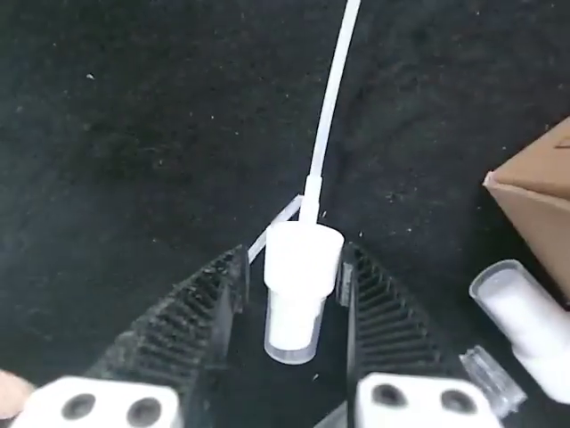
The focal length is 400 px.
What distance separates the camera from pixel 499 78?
0.12 m

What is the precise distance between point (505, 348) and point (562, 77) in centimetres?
8.9

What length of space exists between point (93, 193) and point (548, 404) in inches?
6.81

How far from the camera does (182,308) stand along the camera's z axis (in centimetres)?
10.4

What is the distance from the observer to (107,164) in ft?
0.44

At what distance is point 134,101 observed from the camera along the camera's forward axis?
131 mm

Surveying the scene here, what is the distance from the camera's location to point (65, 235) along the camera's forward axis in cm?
14.1

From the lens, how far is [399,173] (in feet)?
0.43

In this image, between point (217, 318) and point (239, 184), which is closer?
point (217, 318)

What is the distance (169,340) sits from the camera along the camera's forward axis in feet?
0.31

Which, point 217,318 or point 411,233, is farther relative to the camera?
point 411,233

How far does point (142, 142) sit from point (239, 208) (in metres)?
0.04

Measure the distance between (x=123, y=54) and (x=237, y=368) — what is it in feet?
0.37

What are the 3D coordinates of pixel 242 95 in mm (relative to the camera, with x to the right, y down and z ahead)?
(-12, -36, 129)

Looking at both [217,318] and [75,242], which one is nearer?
[217,318]

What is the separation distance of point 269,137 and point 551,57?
0.292ft

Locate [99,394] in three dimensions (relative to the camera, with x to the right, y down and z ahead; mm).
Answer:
(-34, 35, 76)

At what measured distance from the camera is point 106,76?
0.426ft

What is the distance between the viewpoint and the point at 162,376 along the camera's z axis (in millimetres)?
83

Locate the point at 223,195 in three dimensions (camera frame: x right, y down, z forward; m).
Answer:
(-0.019, -0.005, 0.135)
